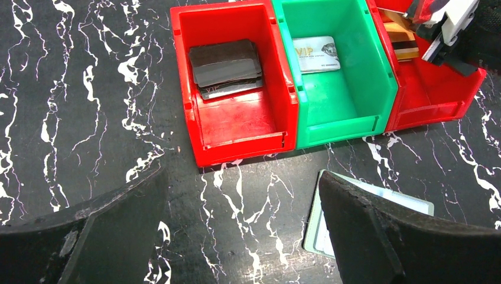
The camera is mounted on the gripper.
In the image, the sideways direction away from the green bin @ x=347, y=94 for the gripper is left.
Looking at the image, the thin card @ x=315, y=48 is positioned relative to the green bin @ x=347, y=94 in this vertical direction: up.
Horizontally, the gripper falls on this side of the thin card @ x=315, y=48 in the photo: left
